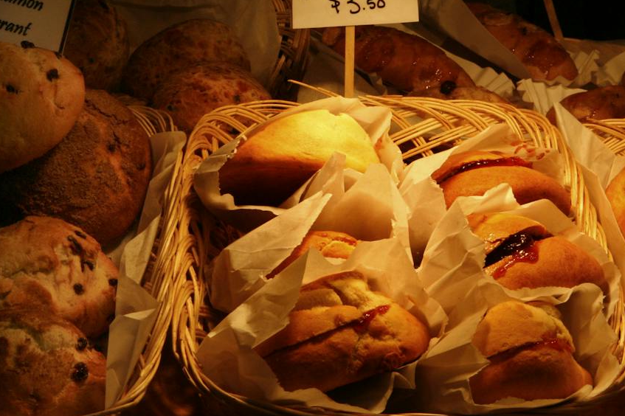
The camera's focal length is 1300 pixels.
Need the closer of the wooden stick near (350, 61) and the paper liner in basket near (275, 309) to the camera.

paper liner in basket

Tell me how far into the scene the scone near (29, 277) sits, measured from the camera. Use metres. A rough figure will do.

0.75

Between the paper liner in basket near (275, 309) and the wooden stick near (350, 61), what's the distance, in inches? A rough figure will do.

12

